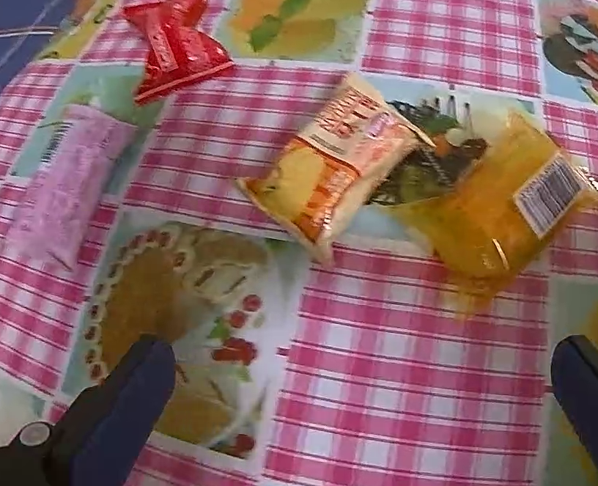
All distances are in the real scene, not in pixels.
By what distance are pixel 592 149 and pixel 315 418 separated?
0.741 ft

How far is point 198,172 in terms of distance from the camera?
267 mm

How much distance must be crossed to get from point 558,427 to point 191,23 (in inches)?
13.08

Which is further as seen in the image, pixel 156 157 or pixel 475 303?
pixel 156 157

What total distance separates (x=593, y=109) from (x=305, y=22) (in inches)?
8.62

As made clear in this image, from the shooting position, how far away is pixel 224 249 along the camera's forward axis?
242 millimetres

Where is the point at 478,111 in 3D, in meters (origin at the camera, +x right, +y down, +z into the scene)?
(0.112, -0.082, 0.258)

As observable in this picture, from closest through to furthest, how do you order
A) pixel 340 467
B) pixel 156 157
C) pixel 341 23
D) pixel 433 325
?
pixel 340 467
pixel 433 325
pixel 156 157
pixel 341 23

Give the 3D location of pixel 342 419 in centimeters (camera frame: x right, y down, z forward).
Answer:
(1.8, 8.1, 19.6)

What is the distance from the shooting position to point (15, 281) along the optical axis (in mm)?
253

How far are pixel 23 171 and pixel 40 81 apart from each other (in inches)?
4.08

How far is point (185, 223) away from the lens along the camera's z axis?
0.253 m

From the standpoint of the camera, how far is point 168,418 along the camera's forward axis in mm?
206

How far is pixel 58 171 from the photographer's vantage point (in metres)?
0.238

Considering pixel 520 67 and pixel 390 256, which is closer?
pixel 390 256

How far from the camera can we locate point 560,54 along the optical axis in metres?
0.265

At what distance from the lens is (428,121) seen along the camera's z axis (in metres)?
0.260

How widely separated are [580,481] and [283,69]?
12.02 inches

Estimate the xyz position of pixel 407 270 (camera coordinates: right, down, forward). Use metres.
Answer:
(0.054, 0.014, 0.222)

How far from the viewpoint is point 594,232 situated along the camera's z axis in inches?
8.37

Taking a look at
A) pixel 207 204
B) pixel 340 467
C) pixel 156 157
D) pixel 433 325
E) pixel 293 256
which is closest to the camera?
pixel 340 467

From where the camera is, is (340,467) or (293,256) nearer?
(340,467)

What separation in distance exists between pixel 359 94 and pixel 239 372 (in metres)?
0.156
